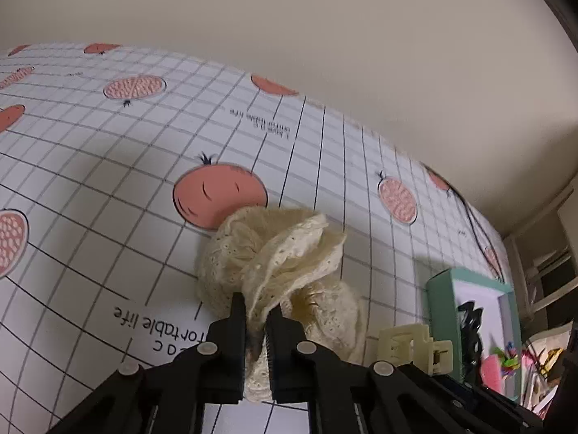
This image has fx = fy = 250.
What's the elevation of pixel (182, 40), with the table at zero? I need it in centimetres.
Approximately 1.6 cm
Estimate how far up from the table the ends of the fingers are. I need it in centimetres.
Approximately 1.7 cm
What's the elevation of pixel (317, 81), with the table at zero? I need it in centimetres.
Approximately 1.9 cm
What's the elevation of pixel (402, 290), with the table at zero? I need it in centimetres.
Approximately 0.0 cm
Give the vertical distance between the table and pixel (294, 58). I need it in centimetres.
Approximately 3.8 cm
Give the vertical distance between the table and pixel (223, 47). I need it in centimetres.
Approximately 1.9 cm
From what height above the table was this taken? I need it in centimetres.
Approximately 14.4 cm
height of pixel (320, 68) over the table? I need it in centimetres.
Approximately 3.9 cm
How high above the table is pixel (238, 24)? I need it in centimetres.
Approximately 6.0 cm
